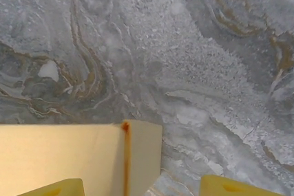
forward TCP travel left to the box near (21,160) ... 2.8 cm.
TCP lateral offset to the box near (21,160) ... 5.5 cm left.
